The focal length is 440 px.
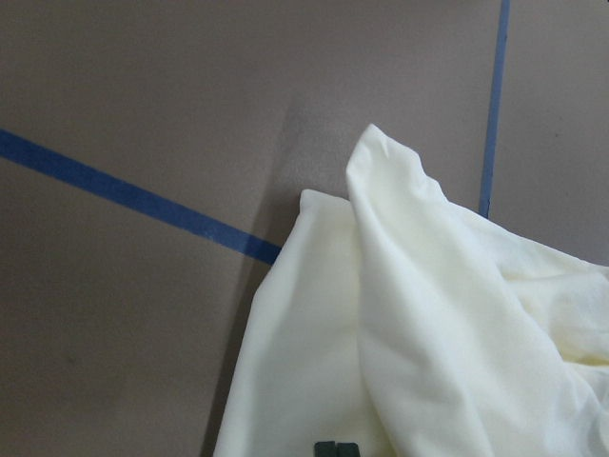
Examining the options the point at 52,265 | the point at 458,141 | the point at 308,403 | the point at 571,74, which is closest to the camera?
the point at 52,265

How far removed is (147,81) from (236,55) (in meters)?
0.05

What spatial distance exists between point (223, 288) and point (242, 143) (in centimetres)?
7.0

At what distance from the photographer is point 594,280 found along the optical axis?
0.28m

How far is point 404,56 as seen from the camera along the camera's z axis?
0.929ft

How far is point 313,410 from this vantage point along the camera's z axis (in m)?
0.19

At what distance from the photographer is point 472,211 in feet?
0.85

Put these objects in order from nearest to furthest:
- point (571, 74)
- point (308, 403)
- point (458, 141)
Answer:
1. point (308, 403)
2. point (458, 141)
3. point (571, 74)

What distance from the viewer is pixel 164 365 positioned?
0.17 metres

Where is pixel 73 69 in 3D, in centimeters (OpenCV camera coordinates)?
(-9.4, -6.6, 18.0)

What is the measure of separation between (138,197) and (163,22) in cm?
8.6

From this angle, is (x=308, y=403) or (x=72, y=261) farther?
(x=308, y=403)

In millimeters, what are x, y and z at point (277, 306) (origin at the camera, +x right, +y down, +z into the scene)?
(-12, 33, 196)

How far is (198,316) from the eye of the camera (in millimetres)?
184

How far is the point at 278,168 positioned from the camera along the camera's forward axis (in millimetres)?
218

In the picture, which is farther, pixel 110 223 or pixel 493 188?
pixel 493 188

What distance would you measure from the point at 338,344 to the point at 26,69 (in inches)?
6.66

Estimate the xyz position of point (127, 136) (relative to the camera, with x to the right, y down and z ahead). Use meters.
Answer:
(-0.074, -0.039, 0.185)

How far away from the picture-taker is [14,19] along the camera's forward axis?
17.3 cm

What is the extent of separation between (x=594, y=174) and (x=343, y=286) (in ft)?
0.96

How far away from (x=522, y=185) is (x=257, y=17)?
0.22m

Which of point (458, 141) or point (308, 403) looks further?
point (458, 141)

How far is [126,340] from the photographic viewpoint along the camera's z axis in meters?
0.17
